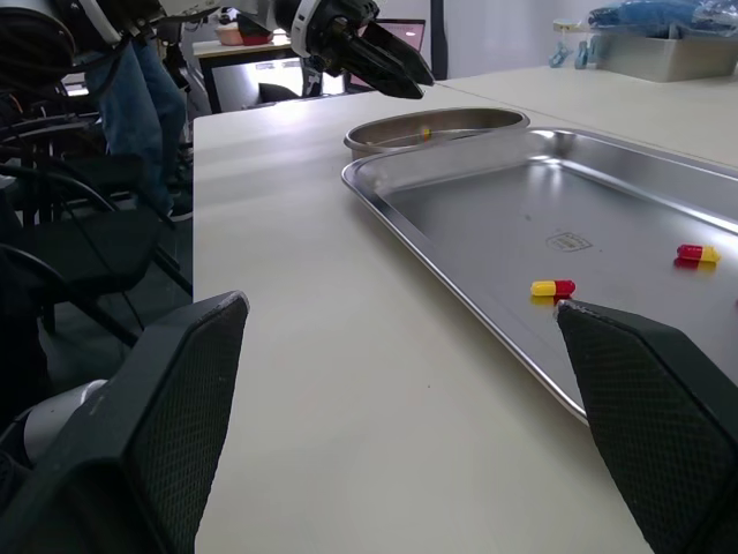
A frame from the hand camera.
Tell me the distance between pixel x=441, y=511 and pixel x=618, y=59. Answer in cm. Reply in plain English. 74.9 centimetres or so.
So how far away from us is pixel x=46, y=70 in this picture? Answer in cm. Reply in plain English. 33.9 centimetres from the camera.
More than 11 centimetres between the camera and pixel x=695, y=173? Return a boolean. True
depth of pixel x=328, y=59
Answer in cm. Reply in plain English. The depth is 39.5 centimetres.
